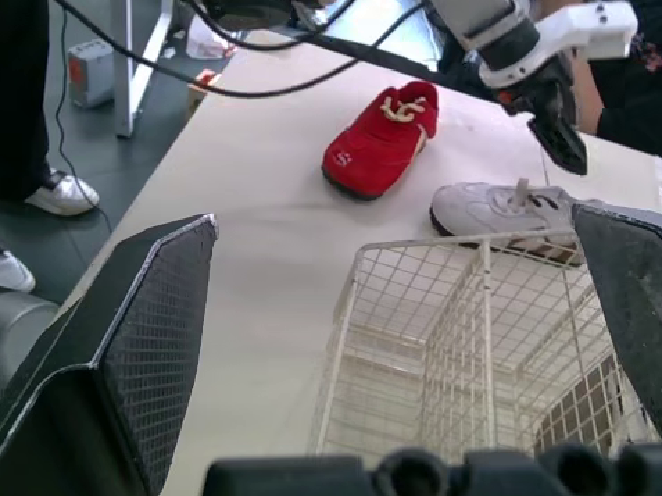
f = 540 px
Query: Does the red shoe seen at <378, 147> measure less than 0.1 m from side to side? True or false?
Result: true
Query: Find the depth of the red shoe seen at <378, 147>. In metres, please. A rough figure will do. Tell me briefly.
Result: Looks like 0.53 m.
